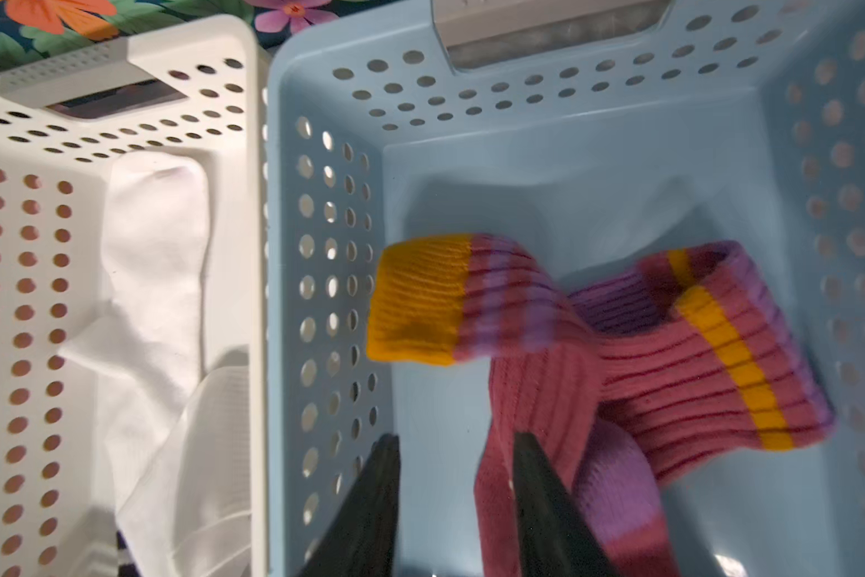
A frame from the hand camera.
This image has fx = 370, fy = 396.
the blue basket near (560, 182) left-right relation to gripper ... right
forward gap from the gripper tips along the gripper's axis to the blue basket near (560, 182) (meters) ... 0.12
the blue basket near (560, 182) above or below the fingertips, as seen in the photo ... above
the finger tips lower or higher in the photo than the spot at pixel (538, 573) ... higher
